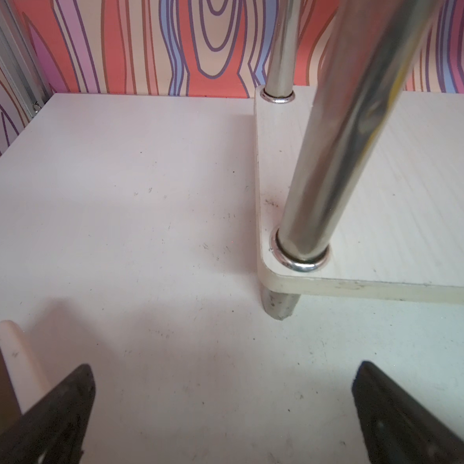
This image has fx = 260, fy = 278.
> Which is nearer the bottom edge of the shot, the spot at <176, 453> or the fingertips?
the spot at <176, 453>
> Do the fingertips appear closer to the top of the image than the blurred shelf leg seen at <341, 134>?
no
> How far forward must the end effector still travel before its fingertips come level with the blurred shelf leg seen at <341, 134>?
2.6cm
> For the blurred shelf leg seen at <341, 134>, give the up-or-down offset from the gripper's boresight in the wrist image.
up by 7.6cm
